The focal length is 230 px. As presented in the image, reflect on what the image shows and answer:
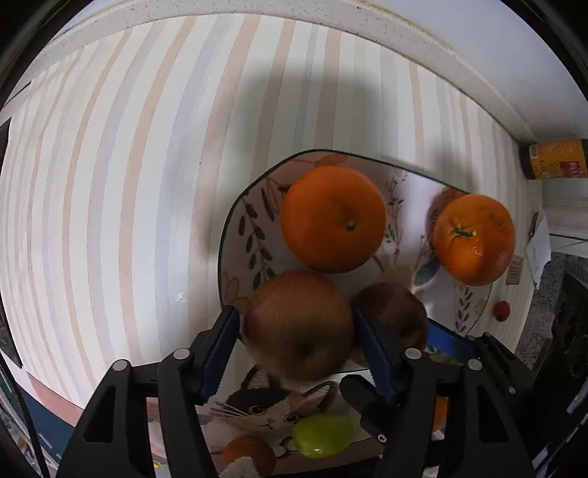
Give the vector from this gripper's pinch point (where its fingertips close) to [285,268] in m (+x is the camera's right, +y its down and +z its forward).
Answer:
(-0.007, -0.022, 0.024)

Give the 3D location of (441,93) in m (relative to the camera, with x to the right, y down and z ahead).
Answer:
(0.169, -0.181, 0.171)

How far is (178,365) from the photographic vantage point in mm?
64

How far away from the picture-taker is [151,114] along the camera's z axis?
12.7 cm

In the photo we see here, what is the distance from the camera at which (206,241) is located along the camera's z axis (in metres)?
0.15

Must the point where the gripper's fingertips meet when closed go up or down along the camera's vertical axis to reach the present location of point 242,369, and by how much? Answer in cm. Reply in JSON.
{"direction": "down", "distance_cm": 6.6}

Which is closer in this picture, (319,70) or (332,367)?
(332,367)

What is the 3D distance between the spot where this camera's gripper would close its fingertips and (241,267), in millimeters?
42

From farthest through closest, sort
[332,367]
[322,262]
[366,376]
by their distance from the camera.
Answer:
[366,376] > [322,262] > [332,367]

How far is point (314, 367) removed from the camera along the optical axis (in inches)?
3.70

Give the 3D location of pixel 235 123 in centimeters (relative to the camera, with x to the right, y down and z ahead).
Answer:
(-4.4, -9.3, 14.3)

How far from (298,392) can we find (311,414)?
0.03m

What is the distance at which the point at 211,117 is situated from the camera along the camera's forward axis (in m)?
0.14

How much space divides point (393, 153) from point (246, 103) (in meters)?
0.13

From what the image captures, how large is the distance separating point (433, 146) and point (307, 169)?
0.14 meters

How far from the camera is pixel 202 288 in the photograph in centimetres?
15.4

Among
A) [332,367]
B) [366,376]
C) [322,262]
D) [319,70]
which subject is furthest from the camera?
[366,376]

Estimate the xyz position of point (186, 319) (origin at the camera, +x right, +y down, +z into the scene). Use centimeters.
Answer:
(-8.4, 5.4, 15.5)

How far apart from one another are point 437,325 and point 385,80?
223 millimetres

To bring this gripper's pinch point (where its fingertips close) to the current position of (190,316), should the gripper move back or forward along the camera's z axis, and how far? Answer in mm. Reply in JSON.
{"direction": "forward", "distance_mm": 25}

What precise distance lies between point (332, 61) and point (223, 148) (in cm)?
12.7

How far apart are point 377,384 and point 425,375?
0.02 meters

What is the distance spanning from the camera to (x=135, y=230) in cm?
13.9

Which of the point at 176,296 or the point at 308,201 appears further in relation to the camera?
the point at 176,296

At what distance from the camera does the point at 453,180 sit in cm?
18.6

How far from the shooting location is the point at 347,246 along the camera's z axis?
0.370 ft
